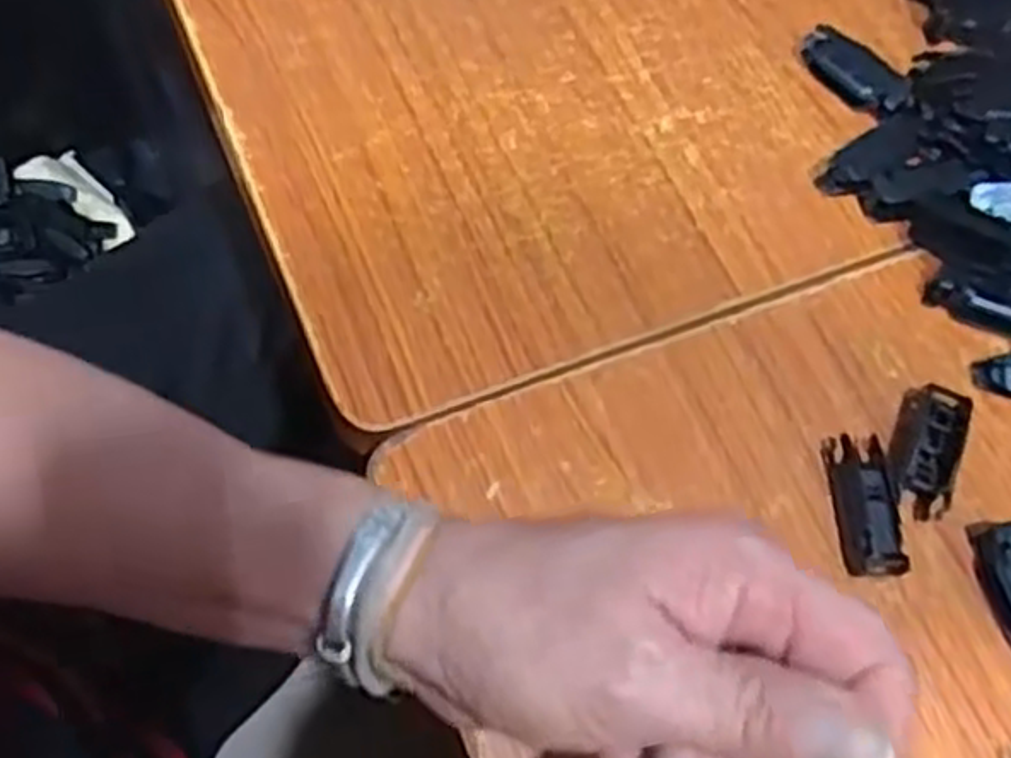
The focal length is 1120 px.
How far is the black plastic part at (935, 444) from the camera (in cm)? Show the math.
Endpoints: (951, 390), (915, 518)
Real size ≈ 4.7 cm
Apparent size = √((951 − 915)² + (518 − 390)²) = 133 px
Depth = focal length × real size ÷ apparent size = 1120 × 4.7 ÷ 133 = 39.6 cm
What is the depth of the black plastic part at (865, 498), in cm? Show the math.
Endpoints: (848, 435), (877, 579)
Real size ≈ 5.0 cm
Apparent size = √((877 − 848)² + (579 − 435)²) = 147 px
Depth = focal length × real size ÷ apparent size = 1120 × 5.0 ÷ 147 = 38.1 cm
